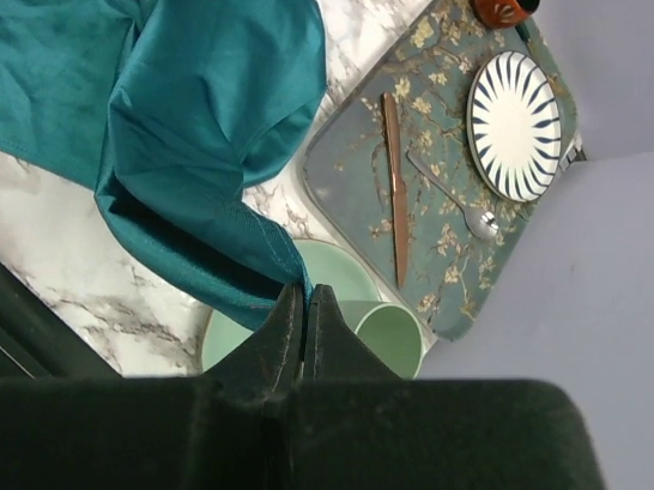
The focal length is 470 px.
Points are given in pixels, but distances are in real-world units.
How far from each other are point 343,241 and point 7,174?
0.30 m

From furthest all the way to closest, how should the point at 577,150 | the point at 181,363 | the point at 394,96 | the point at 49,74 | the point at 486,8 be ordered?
the point at 577,150 > the point at 486,8 > the point at 394,96 > the point at 181,363 > the point at 49,74

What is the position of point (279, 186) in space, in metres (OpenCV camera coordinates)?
(-0.046, -0.057, 0.453)

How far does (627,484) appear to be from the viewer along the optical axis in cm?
37.6

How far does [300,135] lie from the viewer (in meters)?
0.44

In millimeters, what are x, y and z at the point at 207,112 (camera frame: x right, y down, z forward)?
(-95, -106, 372)

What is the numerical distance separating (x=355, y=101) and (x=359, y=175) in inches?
3.11

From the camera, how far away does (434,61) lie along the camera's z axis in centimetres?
55.8

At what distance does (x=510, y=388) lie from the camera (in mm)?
34

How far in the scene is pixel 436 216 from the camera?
0.56 metres

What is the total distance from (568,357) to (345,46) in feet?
1.34

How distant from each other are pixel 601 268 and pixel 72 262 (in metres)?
0.57

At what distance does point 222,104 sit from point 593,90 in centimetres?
59.8

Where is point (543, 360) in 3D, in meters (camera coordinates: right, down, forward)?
(0.237, 0.126, 0.514)

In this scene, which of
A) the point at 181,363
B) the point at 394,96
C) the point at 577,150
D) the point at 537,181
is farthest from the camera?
the point at 577,150

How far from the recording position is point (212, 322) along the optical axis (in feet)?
1.31

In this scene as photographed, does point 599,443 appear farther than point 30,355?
Yes

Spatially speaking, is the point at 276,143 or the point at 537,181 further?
the point at 537,181

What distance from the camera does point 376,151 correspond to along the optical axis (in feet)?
1.68

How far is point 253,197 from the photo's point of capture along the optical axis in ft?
1.44

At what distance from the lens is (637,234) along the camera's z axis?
0.58m

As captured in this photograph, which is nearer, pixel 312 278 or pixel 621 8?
pixel 312 278

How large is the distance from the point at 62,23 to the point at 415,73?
360 millimetres
